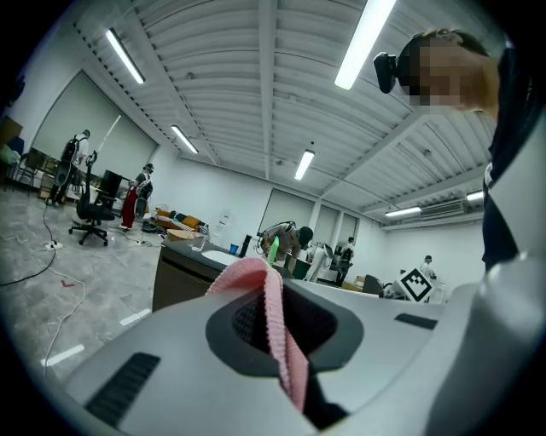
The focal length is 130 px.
<question>Taking depth into account, what's the distance between the spot at pixel <209, 108> and the spot at pixel <248, 239>?</question>
<answer>274 cm</answer>
<question>Say how far the spot at pixel <273, 217> is from the spot at pixel <328, 152>.</question>
<answer>258 cm</answer>
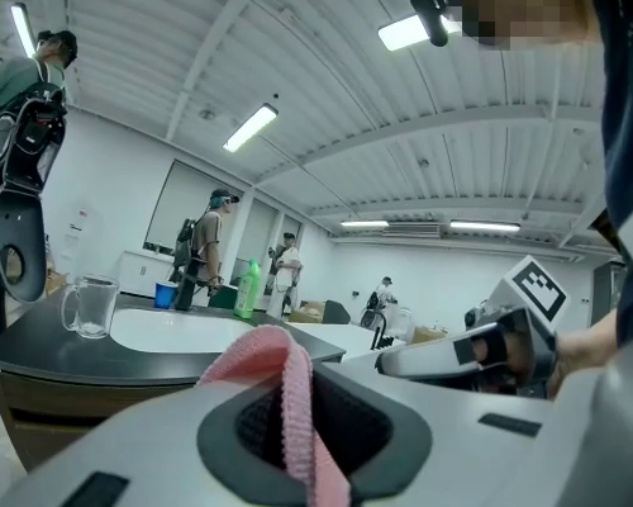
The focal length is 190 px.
<question>Taking depth into account, what's the distance between the spot at pixel <243, 212> and the spot at pixel <284, 209>?</question>
<answer>111 cm</answer>
<question>Say how far the spot at pixel <360, 185> is from the spot at pixel <199, 350>.</question>
<answer>359 cm</answer>
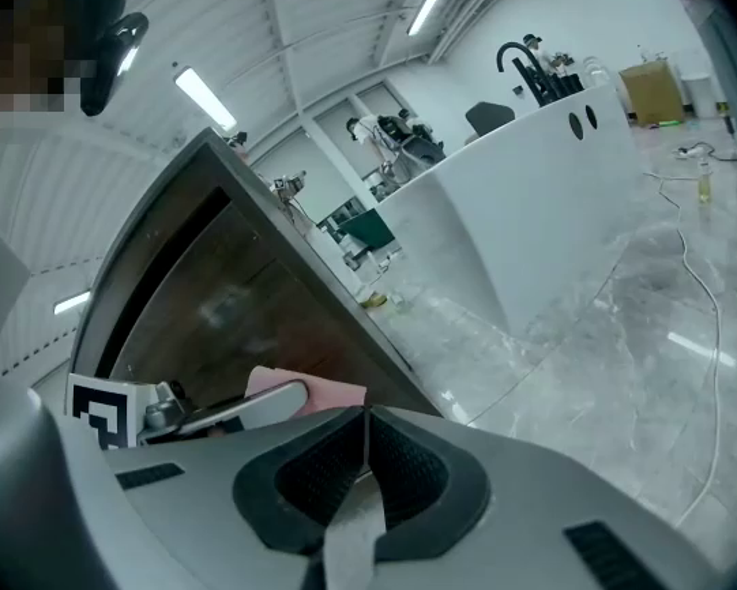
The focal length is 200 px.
<question>Taking depth into account, what's the distance between the white counter at <542, 177> and the spot at pixel <237, 316>?</question>
<answer>80 cm</answer>
<question>Say how far the spot at pixel <373, 218> is from the spot at pixel <454, 365>.</question>
<answer>256 cm</answer>
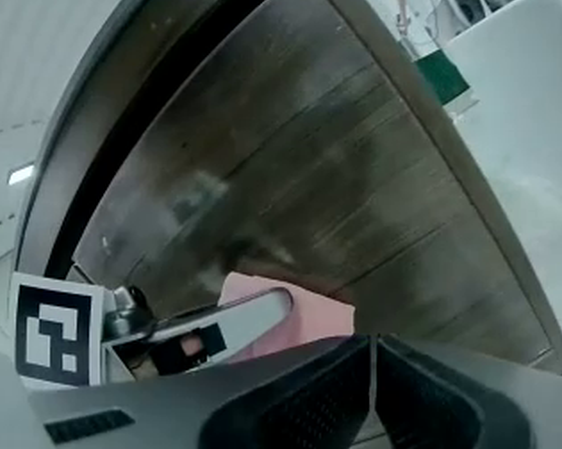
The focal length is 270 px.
<question>Taking depth into account, what's the distance between the spot at pixel <173, 36> and the spot at pixel <446, 275>?</question>
<answer>28 cm</answer>
<question>Say how far the spot at pixel <291, 102> is from the spot at pixel <486, 316>.</question>
<answer>25 cm</answer>
